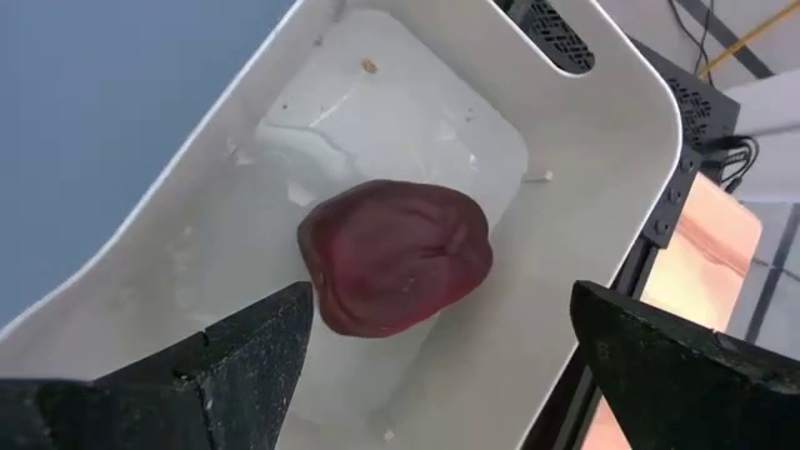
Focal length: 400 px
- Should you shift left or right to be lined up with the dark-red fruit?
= left
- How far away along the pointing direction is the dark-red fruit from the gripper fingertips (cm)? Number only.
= 2.8
